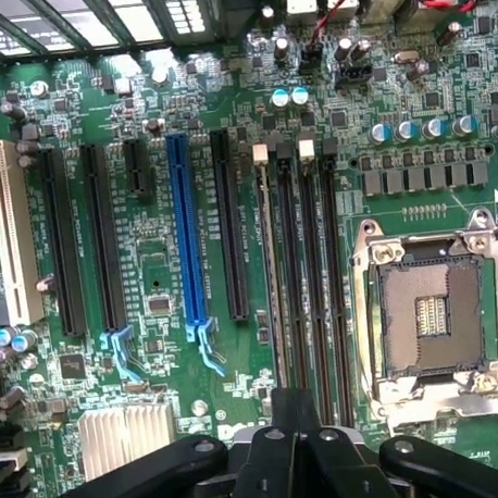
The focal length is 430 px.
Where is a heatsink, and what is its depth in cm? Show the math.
Pixel: (119, 435)
Endpoints: (82, 446), (173, 433)
Size in pixels = √((173 − 82)² + (446 − 433)²) = 92 px
Physical size ≈ 4.5 cm
Depth = focal length × physical size / size in pixels = 430 × 4.5 / 92 = 21.0 cm
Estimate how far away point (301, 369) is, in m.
0.22
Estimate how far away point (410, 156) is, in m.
0.21
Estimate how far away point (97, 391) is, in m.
0.22
